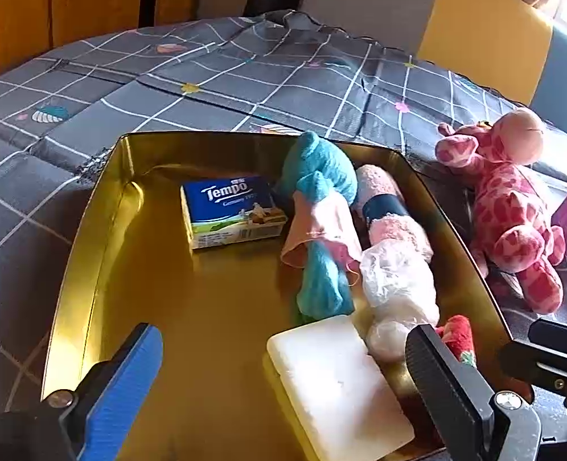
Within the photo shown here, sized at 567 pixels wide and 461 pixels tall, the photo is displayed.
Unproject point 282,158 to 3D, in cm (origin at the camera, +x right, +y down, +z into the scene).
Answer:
(-0.1, -6.9, 32.9)

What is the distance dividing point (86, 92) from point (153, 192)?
0.27 m

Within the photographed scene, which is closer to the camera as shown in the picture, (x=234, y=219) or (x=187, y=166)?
(x=234, y=219)

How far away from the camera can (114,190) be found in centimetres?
27.0

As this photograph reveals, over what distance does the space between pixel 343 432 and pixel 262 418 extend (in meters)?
0.05

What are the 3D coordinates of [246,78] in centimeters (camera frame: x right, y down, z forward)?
(-6.1, -24.9, 53.6)

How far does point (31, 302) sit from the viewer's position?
0.20 meters

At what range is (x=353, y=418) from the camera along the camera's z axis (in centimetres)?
17.4

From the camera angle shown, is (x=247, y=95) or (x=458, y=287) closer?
(x=458, y=287)

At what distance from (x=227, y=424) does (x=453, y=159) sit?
1.002 ft

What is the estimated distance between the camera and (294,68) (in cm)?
59.8

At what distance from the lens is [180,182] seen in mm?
321

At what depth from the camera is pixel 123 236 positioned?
26.6cm

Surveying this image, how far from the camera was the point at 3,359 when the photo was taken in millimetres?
166

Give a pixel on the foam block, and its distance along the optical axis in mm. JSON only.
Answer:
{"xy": [337, 394], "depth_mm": 185}

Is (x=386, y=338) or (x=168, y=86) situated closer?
(x=386, y=338)

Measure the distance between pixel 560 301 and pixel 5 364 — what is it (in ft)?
1.51

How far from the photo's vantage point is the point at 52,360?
13.6 cm
